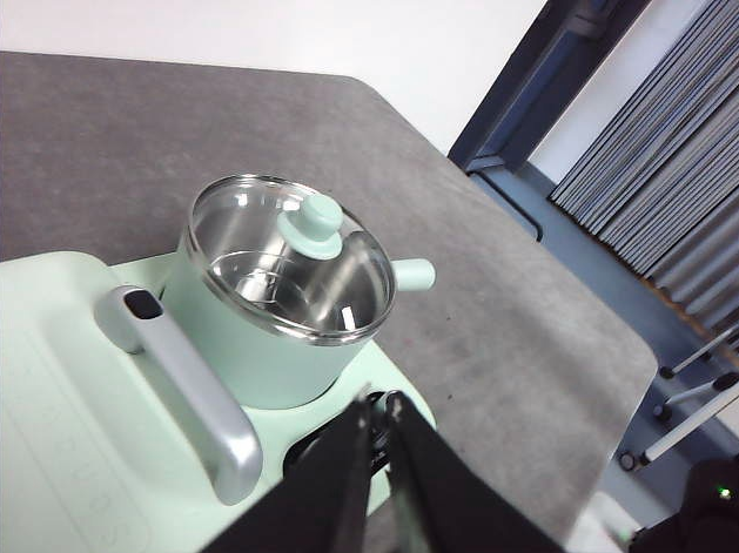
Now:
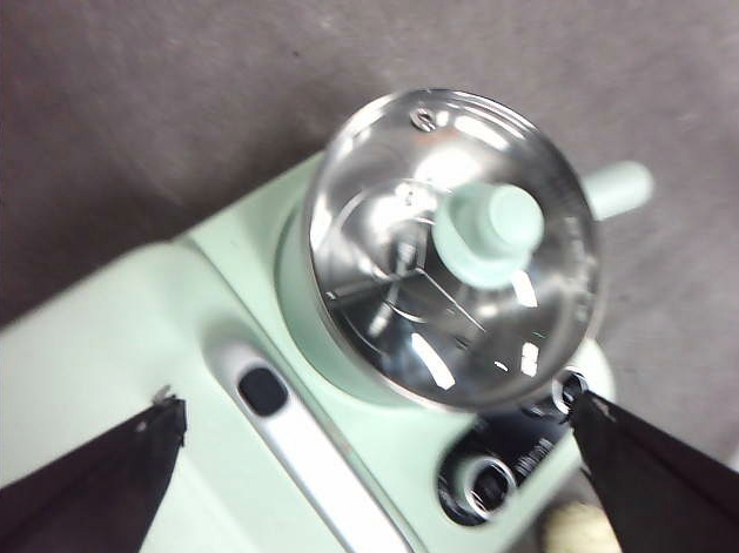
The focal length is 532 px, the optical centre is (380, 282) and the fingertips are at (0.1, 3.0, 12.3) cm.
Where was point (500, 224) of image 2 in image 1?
[317, 205]
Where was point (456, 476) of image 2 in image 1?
[299, 456]
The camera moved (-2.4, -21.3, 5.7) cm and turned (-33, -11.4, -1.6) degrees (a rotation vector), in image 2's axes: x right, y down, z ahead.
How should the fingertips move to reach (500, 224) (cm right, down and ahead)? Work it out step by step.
Same point in image 1: (317, 205)
Lens distortion: small
With the camera's turn undone = (317, 205) rotated by (33, 11.4, 1.6) degrees = (432, -185)
Disparity in y = -185 - 224 = -409 px
Pixels from centre = -185 - 282 = -467 px
Depth = (focal length * move down - pixels from centre * move ahead) / disparity = (532 * (-21.3) - (-467) * 5.7) / (-409) = (-11331.6 - (-2661.9)) / (-409) = -8669.7 / (-409) = 21.2 cm
Right of the camera = (x - centre x) * depth / focal length = (500 - 380) * 21.2 / 532 = 4.8 cm
Down from the camera = (y - centre y) * depth / focal length = (224 - 282) * 21.2 / 532 = -2.3 cm
Offset = (right, down, depth) - fingertips = (4.8, -2.3, 21.2) - (0.1, 3.0, 12.3) = (4.7, -5.3, 8.9) cm
Is that point where the fingertips would close? no
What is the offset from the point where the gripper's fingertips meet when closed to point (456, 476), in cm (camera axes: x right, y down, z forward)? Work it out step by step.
Same point in image 1: (299, 456)
Lens distortion: small
With the camera's turn undone = (299, 456) rotated by (33, 11.4, 1.6) degrees = (409, 139)
Disparity in y = 139 - 476 = -337 px
Pixels from centre = 139 - 282 = -143 px
Depth = (focal length * move down - pixels from centre * move ahead) / disparity = (532 * (-21.3) - (-143) * 5.7) / (-337) = (-11331.6 - (-815.1)) / (-337) = -10516.5 / (-337) = 31.2 cm
Right of the camera = (x - centre x) * depth / focal length = (456 - 380) * 31.2 / 532 = 4.5 cm
Down from the camera = (y - centre y) * depth / focal length = (476 - 282) * 31.2 / 532 = 11.4 cm
Offset = (right, down, depth) - fingertips = (4.5, 11.4, 31.2) - (0.1, 3.0, 12.3) = (4.4, 8.4, 18.9) cm
Is that point where the fingertips would close? no
